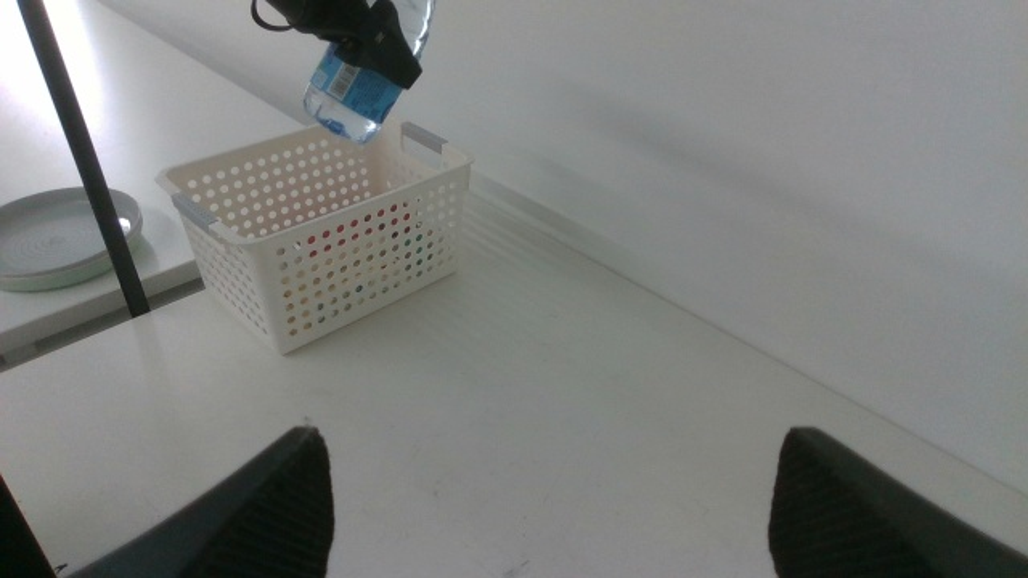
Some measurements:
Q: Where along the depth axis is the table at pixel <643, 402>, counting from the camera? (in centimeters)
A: It's roughly 67.6 cm from the lens.
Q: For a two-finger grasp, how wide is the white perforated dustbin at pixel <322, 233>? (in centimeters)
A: I'd put it at 28.9 cm.
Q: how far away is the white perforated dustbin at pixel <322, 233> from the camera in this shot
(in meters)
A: I'd estimate 0.660 m.
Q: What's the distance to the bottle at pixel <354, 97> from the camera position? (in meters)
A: That's 0.552 m.
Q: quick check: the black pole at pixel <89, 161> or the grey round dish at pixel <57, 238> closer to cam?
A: That would be the black pole.
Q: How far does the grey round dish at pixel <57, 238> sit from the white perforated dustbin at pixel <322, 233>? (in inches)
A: About 14.8 in.
